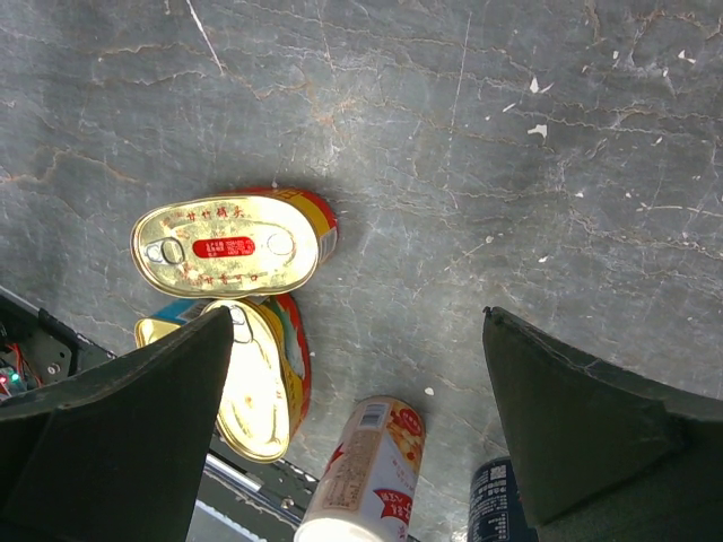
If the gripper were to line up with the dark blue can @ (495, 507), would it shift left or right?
Right.

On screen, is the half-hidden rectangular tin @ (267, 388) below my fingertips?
Yes.

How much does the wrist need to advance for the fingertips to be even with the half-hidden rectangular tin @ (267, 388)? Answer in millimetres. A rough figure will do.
Approximately 62 millimeters.

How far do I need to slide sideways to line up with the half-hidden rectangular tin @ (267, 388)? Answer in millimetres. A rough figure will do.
Left by 70 millimeters.

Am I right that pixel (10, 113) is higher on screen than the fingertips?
Yes.

